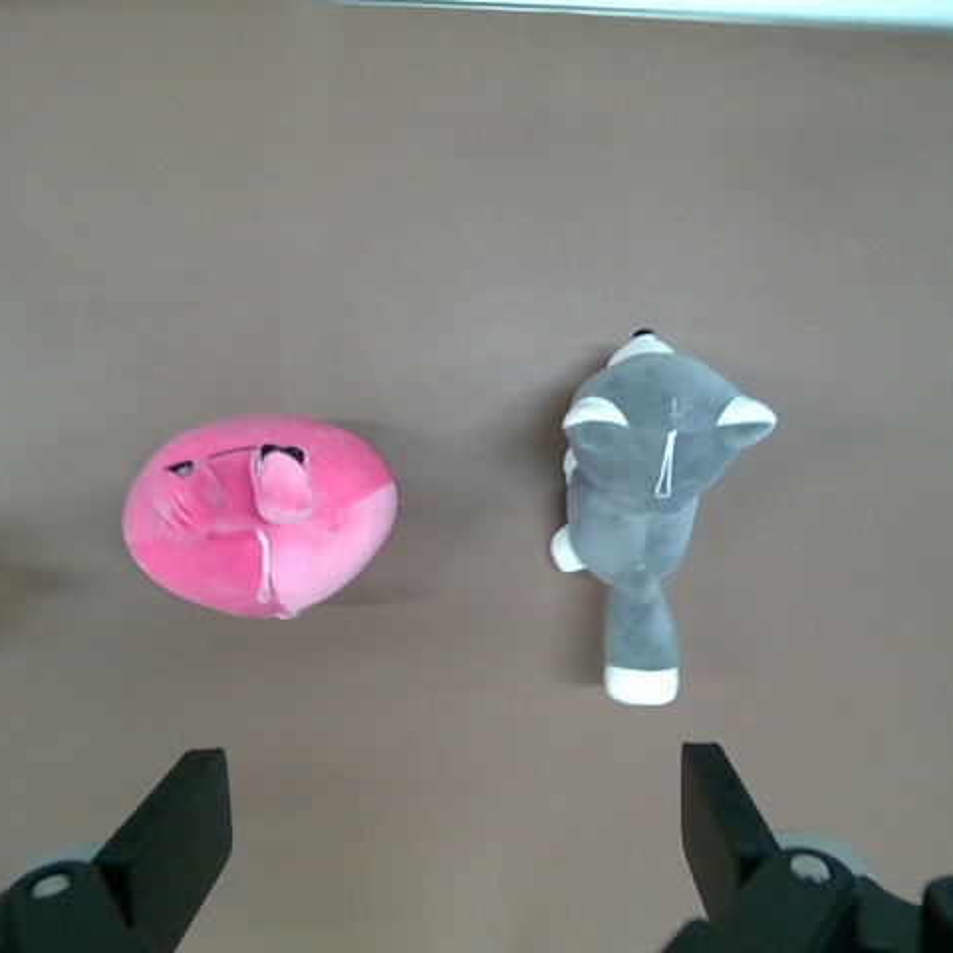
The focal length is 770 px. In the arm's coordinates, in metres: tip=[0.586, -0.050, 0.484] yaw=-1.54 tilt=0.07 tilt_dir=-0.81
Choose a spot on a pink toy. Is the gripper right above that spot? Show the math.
Pink toy: pixel (257, 515)
Spot straight below the gripper: (457, 512)
Gap right in the image ≈ -0.125 m
Gap up in the image ≈ 0.019 m
Image right, in the arm's axes = (cos(yaw), sin(yaw)) = (cos(-1.54), sin(-1.54)) = (0.031, -1.000)
Image up, in the arm's axes = (-sin(yaw), cos(yaw)) = (1.000, 0.031)
Move = gap right · image right + gap up · image up = -0.125 · (0.031, -1.000) + 0.019 · (1.000, 0.031) = (0.015, 0.126) m
New position = tip + move = (0.586, -0.050) + (0.015, 0.126) = (0.601, 0.076) m
Distance to move = √(0.015² + 0.126²) = 0.127 m
Lined up (within 0.02 m)? 0.127 ≥ 0.02, so no
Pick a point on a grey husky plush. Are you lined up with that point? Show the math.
Grey husky plush: pixel (658, 425)
Spot straight below the gripper: (457, 512)
Gap right in the image ≈ 0.130 m
Gap up in the image ≈ 0.070 m
Image right, in the arm's axes = (cos(yaw), sin(yaw)) = (cos(-1.54), sin(-1.54)) = (0.031, -1.000)
Image up, in the arm's axes = (-sin(yaw), cos(yaw)) = (1.000, 0.031)
Move = gap right · image right + gap up · image up = 0.130 · (0.031, -1.000) + 0.070 · (1.000, 0.031) = (0.074, -0.128) m
New position = tip + move = (0.586, -0.050) + (0.074, -0.128) = (0.660, -0.178) m
Distance to move = √(0.074² + (-0.128)²) = 0.148 m
Lined up (within 0.02 m)? 0.148 ≥ 0.02, so no
